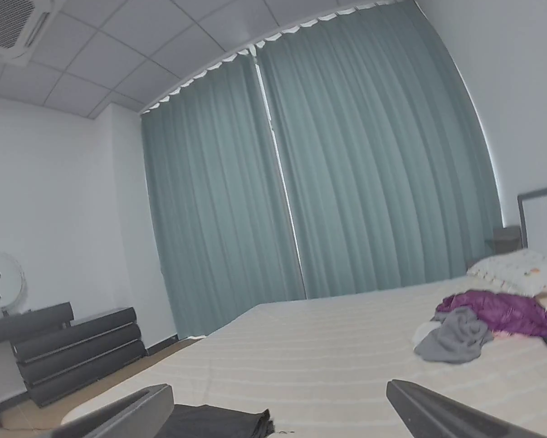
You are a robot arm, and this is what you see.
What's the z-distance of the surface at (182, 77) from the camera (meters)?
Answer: 2.48 meters.
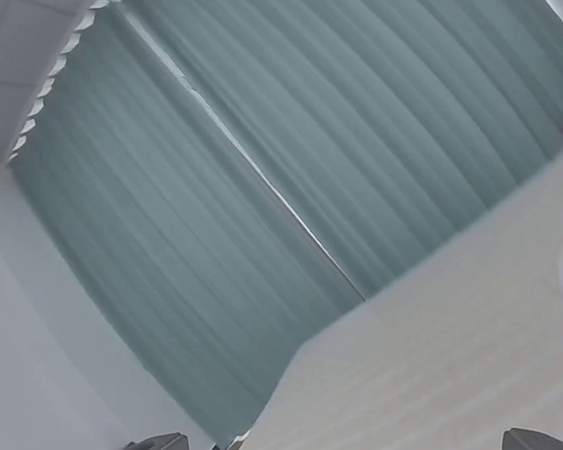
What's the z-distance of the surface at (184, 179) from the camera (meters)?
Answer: 2.01 meters.
